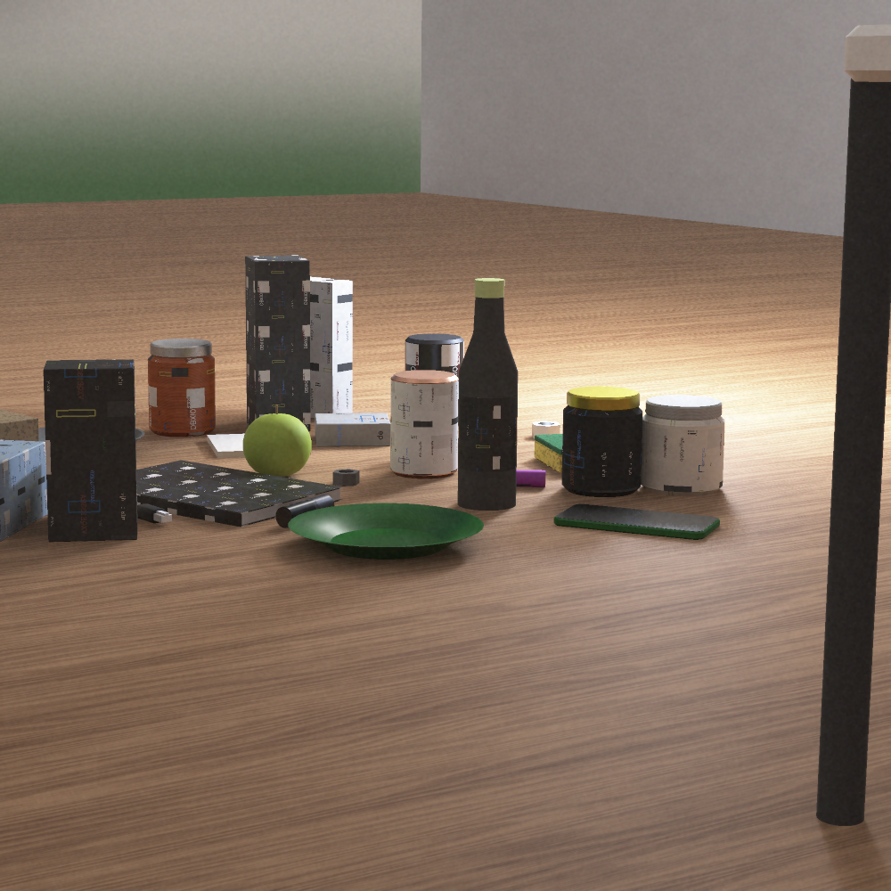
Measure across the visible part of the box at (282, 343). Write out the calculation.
True span ≈ 7.9 cm
Edges: (246, 343), (309, 343)
Span in pixels = 309 − 246 = 63 px
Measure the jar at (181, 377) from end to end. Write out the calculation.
True span ≈ 11.8 cm
Edges: (181, 339), (181, 437)
Span in pixels = 437 − 339 = 98 px
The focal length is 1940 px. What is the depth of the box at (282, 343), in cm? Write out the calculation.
Distance from the camera = focal length × true span ÷ span in pixels = 1940 × 7.9 ÷ 63 = 243.3 cm
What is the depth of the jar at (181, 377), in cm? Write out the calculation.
Distance from the camera = focal length × true span ÷ span in pixels = 1940 × 11.8 ÷ 98 = 233.6 cm
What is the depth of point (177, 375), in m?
2.33
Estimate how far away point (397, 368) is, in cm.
292.0
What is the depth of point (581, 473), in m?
2.03
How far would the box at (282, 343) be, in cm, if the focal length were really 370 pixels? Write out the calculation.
Distance from the camera = focal length × true span ÷ span in pixels = 370 × 7.9 ÷ 63 = 46.4 cm
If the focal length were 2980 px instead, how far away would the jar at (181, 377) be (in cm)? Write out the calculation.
Distance from the camera = focal length × true span ÷ span in pixels = 2980 × 11.8 ÷ 98 = 358.8 cm
